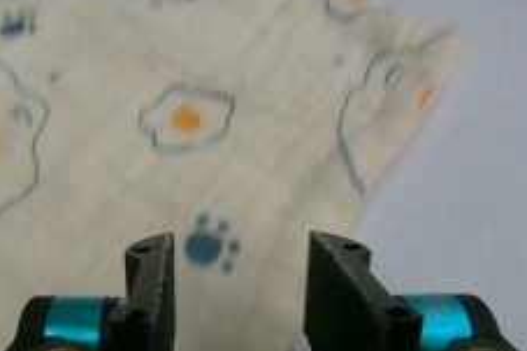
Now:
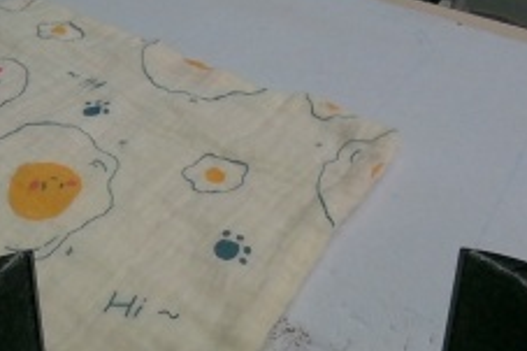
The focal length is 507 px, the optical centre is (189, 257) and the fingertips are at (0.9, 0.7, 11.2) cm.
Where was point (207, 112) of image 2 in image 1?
[176, 20]
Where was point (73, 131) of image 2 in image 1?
out of view
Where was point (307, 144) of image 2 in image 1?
[321, 61]
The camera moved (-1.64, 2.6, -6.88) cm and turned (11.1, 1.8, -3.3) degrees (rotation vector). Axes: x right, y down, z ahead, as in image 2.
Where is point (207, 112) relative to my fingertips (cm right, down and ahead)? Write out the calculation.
Same point in image 1: (176, 20)
Lens distortion: small
With the camera's turn undone = (176, 20) rotated by (-11.1, -1.8, 3.3) degrees = (171, 130)
Parallax in x = 171 - 207 = -36 px
Pixels from centre = 171 - 189 = -18 px
Depth = (focal length × move right - pixels from centre × move ahead) / parallax = (507 × (-1.64) - (-18) × (-6.88)) / (-36) = (-831.48 - 123.84) / (-36) = -955.32 / (-36) = 26.5 cm
Right of the camera = (x - centre x) × depth / focal length = (207 - 189) × 26.5 / 507 = 0.9 cm
Down from the camera = (y - centre y) × depth / focal length = (112 - 257) × 26.5 / 507 = -7.6 cm
From the fingertips = (right, down, depth) - fingertips = (0.9, -7.6, 26.5) - (0.9, 0.7, 11.2) = (0.0, -8.3, 15.3) cm
Between the fingers? no
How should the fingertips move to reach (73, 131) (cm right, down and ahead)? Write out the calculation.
Same point in image 1: out of view, so can't triangulate
Depth by eye ≈ 25.5 cm
Right of the camera = (x - centre x) × depth / focal length = (73 - 189) × 25.5 / 507 = -5.8 cm
Down from the camera = (y - centre y) × depth / focal length = (131 - 257) × 25.5 / 507 = -6.3 cm
From the fingertips = (right, down, depth) - fingertips = (-5.8, -6.3, 25.5) - (0.9, 0.7, 11.2) = (-6.7, -7.0, 14.3) cm
Between the fingers? no
